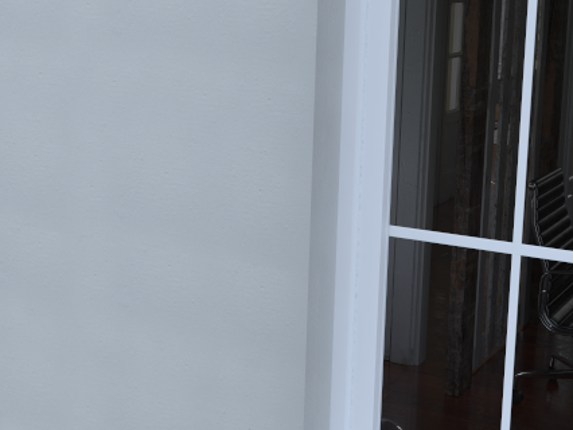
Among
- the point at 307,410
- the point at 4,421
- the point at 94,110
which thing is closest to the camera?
the point at 307,410

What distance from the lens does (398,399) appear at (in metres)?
5.38

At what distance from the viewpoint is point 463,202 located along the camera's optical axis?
525 cm

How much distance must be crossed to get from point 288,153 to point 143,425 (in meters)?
0.82

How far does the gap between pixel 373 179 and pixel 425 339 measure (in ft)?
11.7

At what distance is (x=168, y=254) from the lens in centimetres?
285

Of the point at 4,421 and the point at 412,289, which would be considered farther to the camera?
the point at 412,289

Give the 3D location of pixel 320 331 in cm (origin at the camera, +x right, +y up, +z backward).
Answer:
(7, -24, -246)

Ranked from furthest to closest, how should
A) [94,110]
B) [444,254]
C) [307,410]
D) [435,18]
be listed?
1. [444,254]
2. [435,18]
3. [94,110]
4. [307,410]

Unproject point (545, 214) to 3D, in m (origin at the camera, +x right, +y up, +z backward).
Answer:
(1.12, 0.00, -5.20)

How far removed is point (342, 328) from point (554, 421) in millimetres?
2954

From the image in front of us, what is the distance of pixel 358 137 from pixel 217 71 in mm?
445

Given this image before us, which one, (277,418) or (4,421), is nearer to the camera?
(277,418)

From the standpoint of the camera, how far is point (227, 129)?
2707mm

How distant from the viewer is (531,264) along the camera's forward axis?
21.2 ft

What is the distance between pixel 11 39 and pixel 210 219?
0.71m

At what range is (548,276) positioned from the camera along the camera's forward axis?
5108 millimetres

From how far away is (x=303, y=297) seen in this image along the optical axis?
2.69m

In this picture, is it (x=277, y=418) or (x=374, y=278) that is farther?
(x=277, y=418)

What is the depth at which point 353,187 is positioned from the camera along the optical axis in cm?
243

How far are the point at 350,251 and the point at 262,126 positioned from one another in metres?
0.39

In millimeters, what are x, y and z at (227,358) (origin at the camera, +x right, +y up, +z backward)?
(-138, -336, -2821)

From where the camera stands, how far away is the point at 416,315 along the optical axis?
5775 mm
